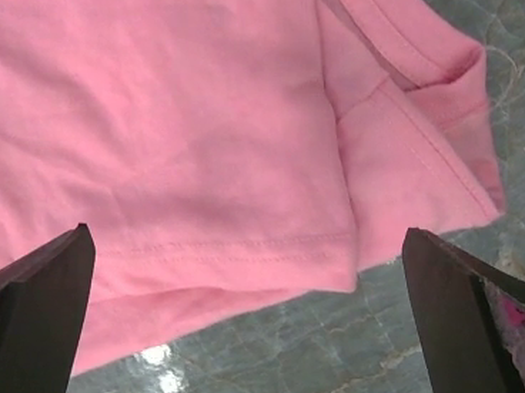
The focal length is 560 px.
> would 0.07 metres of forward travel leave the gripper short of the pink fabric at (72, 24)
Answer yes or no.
Yes.
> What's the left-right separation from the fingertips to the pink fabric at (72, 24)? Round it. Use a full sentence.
To be in line with the pink fabric at (72, 24), the fingertips should slide 0.07 metres left.
